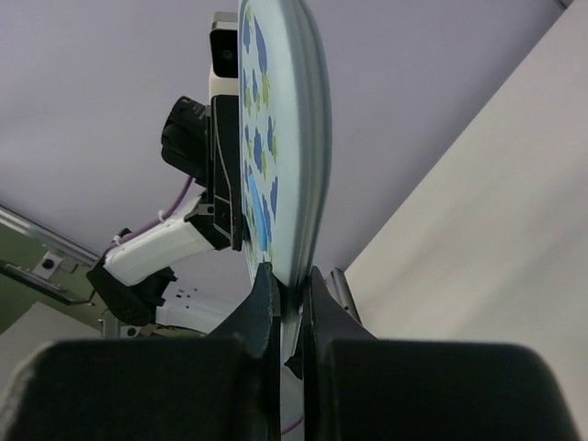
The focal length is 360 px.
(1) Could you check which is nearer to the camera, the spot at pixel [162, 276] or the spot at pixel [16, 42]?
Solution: It looks like the spot at pixel [162, 276] is nearer.
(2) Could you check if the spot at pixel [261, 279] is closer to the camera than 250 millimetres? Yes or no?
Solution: Yes
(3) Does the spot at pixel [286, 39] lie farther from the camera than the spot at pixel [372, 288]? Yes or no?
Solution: No
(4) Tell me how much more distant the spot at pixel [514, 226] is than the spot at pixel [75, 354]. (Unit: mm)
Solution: 453 millimetres.
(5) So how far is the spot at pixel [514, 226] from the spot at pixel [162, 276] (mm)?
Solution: Straight line: 512 millimetres.
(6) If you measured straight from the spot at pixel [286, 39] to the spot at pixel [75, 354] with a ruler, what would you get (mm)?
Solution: I'd say 85 millimetres.
